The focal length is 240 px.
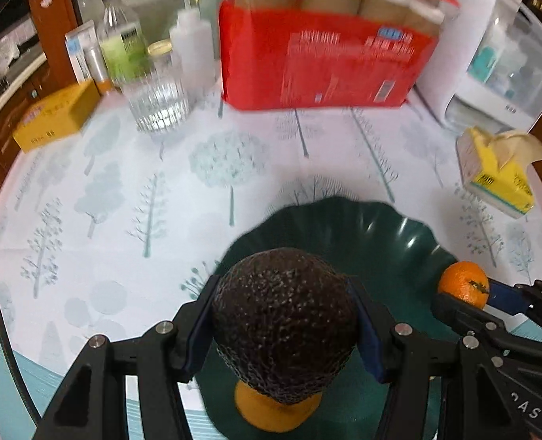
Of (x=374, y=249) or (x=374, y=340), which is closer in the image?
(x=374, y=340)

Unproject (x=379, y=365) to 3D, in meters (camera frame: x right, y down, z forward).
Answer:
(0.034, 0.046, 0.062)

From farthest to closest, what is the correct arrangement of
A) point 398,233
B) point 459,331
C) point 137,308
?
1. point 398,233
2. point 137,308
3. point 459,331

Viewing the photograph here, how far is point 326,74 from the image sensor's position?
24.6 cm

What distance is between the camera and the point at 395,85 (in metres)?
0.270

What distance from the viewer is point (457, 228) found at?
224 millimetres

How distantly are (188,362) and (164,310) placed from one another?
13.4cm

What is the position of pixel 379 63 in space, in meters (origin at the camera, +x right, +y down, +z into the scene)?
(0.132, -0.194, 0.232)

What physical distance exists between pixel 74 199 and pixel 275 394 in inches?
11.74

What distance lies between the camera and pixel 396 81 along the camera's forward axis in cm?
26.3

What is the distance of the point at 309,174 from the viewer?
249 mm

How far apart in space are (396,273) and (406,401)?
0.555ft

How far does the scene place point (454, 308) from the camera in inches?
4.15

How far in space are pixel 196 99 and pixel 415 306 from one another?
0.370m

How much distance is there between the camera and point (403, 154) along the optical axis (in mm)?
273

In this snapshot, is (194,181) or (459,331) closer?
(459,331)

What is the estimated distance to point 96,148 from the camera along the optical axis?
0.264m

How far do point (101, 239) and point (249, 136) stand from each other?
7.90 inches

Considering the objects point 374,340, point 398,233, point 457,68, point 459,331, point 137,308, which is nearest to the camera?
point 374,340

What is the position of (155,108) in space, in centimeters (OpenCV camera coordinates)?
(-14.6, -13.9, 25.6)

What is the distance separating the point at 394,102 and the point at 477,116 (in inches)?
6.12

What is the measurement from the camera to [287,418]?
101 mm
